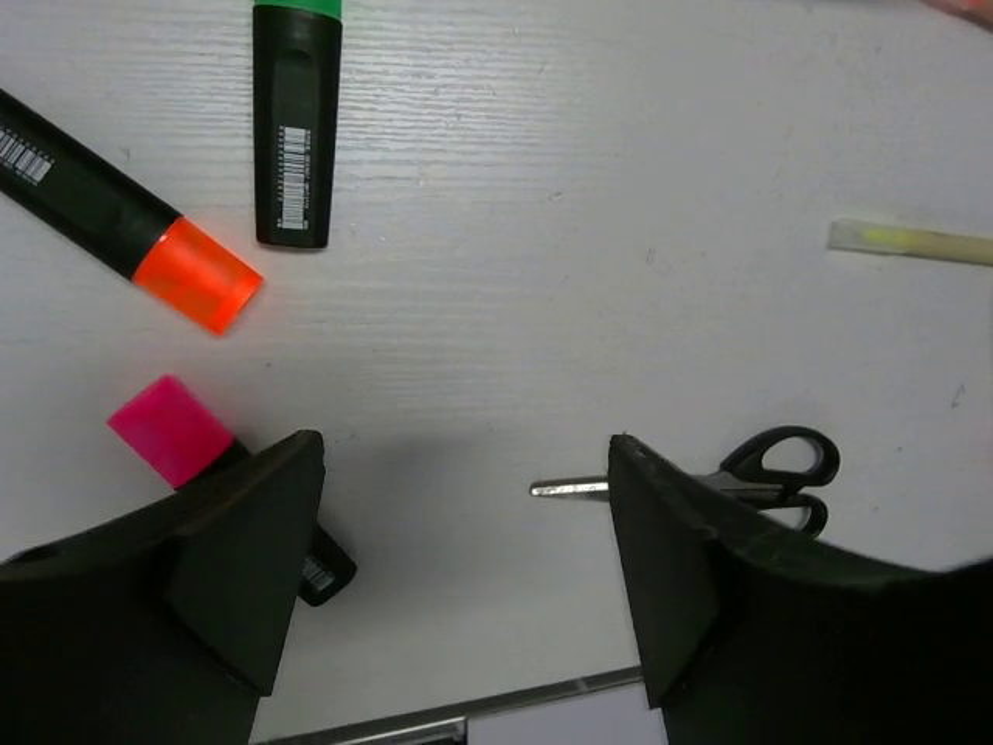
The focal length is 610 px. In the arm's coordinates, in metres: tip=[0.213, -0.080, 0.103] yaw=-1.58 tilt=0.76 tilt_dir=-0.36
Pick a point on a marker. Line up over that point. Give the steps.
Marker: pixel (53, 177)
Spot straight below the gripper: (397, 380)
Offset right in the picture ≈ -0.105 m
Offset up in the picture ≈ 0.069 m
Picture right, in the arm's axes = (cos(yaw), sin(yaw)) = (cos(-1.58), sin(-1.58)) = (-0.009, -1.000)
Picture up, in the arm's axes = (-sin(yaw), cos(yaw)) = (1.000, -0.009)
Move = offset right · picture right + offset up · picture up = -0.105 · (-0.009, -1.000) + 0.069 · (1.000, -0.009) = (0.070, 0.104) m
Target = tip + move = (0.213, -0.080) + (0.070, 0.104) = (0.283, 0.024) m
Distance to move = √(0.070² + 0.104²) = 0.125 m
Lined up to begin with (within 0.02 m)? 0.125 ≥ 0.02, so no
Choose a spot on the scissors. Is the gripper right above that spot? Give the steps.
Scissors: pixel (742, 477)
Spot straight below the gripper: (397, 380)
Offset right in the picture ≈ 0.160 m
Offset up in the picture ≈ -0.054 m
Picture right, in the arm's axes = (cos(yaw), sin(yaw)) = (cos(-1.58), sin(-1.58)) = (-0.009, -1.000)
Picture up, in the arm's axes = (-sin(yaw), cos(yaw)) = (1.000, -0.009)
Move = offset right · picture right + offset up · picture up = 0.160 · (-0.009, -1.000) + (-0.054) · (1.000, -0.009) = (-0.055, -0.160) m
Target = tip + move = (0.213, -0.080) + (-0.055, -0.160) = (0.158, -0.240) m
Distance to move = √((-0.055)² + (-0.160)²) = 0.169 m
Lined up (within 0.02 m)? 0.169 ≥ 0.02, so no
